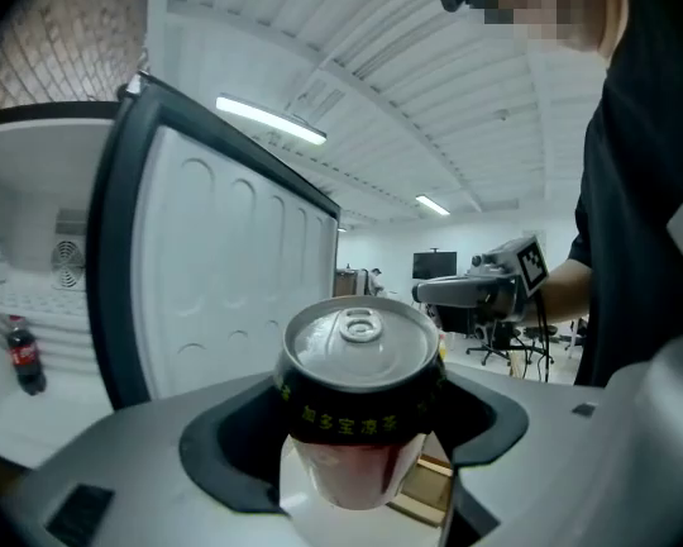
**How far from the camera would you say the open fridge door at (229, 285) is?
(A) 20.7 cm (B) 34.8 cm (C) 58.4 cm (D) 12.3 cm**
A

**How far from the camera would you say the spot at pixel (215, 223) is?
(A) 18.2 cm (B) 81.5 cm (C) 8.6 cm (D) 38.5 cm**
A

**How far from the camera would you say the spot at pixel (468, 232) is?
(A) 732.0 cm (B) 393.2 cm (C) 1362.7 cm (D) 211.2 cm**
B

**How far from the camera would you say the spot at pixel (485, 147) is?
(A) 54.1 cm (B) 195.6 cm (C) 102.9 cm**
B

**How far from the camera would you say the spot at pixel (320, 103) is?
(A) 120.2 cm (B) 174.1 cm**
B

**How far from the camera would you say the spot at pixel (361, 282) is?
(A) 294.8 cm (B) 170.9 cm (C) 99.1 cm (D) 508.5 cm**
A

